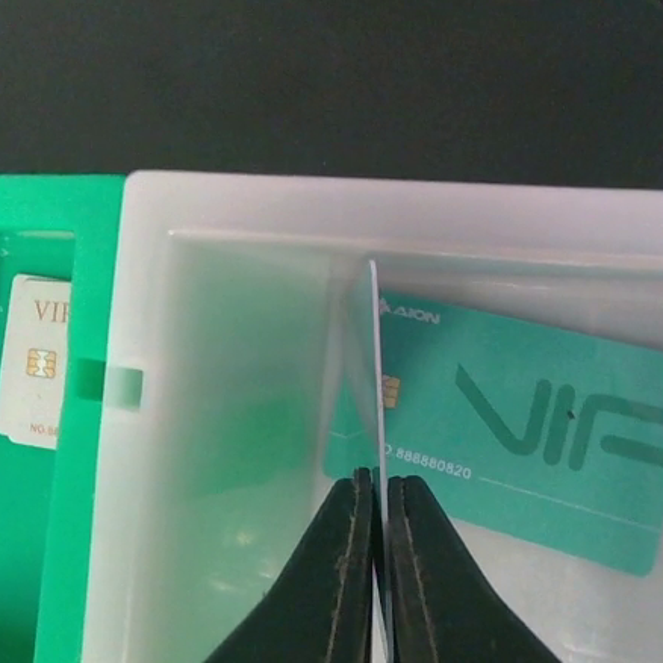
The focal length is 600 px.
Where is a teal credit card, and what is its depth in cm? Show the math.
Location: (544, 432)
Opposite edges: (496, 530), (543, 325)
Span in the image = √((543 - 496)² + (530 - 325)²) = 210 px
Actual span ≈ 5.3 cm
Depth = focal length · actual span / span in the image = 600 · 5.3 / 210 = 15.1 cm
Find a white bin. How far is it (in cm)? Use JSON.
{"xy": [235, 268], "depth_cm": 10.5}
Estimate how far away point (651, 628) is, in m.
0.139
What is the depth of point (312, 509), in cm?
16.0
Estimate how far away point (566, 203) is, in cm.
7.6
